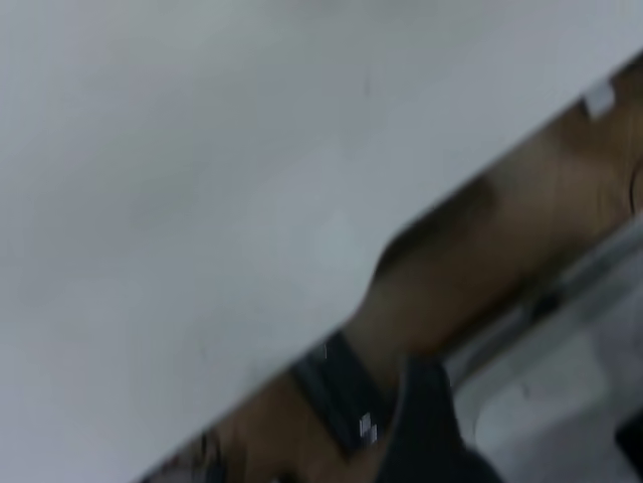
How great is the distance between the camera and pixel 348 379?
120.4 cm

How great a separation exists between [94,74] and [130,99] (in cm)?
2.7

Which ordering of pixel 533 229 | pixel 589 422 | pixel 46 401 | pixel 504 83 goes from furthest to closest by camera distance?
pixel 533 229, pixel 589 422, pixel 504 83, pixel 46 401

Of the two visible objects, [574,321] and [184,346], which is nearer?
[184,346]

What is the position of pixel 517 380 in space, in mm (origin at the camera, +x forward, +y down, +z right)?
(1130, 241, 346)

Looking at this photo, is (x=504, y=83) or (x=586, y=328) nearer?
(x=504, y=83)

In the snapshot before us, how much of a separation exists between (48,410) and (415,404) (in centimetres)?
33.2

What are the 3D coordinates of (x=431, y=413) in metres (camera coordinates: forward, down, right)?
(0.099, 0.026, 0.017)

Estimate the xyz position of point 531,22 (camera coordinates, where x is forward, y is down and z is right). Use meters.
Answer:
(0.423, -0.154, 0.138)

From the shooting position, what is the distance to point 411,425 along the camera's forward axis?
96 mm

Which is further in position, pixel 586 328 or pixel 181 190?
pixel 586 328

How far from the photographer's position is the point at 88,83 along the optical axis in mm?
398

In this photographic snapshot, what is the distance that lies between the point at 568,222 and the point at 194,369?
112.9cm

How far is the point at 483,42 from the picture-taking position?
417mm

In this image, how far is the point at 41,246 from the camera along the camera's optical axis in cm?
38.4

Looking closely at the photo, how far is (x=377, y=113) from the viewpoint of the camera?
16.00 inches

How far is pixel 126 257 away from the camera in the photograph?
1.266 feet

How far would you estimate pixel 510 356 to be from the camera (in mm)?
1128

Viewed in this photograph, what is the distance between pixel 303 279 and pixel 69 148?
0.557 ft

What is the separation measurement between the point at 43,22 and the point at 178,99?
10.0cm

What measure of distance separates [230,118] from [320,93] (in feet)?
0.202

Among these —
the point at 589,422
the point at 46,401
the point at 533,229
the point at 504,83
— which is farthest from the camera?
the point at 533,229

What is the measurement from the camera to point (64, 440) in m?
0.369
